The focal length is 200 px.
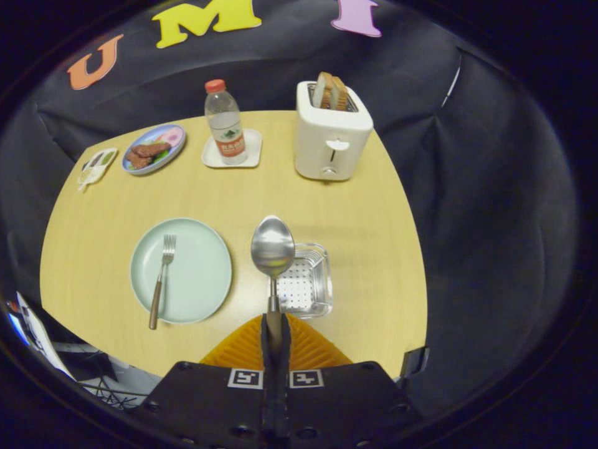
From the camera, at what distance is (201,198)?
36.6 cm

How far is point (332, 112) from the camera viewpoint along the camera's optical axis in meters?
0.27

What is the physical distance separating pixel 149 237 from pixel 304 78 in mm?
675

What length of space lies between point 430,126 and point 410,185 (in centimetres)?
32.7

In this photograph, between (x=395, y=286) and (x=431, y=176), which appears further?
(x=431, y=176)

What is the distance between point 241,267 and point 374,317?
24.7cm

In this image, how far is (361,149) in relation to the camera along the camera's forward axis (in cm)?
31.7

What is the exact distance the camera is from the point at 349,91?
31.1cm

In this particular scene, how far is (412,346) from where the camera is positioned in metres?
0.26

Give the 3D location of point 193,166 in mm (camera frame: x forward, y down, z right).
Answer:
(402, -156, -241)

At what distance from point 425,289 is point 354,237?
0.645 ft

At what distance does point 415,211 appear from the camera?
77.4cm

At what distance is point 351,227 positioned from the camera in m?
0.37

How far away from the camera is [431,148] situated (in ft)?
1.99

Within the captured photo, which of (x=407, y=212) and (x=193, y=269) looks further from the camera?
(x=407, y=212)

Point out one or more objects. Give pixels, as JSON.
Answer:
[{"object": "spoon", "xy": [273, 249]}]

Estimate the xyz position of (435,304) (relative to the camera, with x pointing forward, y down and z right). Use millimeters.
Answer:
(506, 303, 476)

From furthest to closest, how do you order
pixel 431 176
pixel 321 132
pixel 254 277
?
pixel 431 176 → pixel 254 277 → pixel 321 132
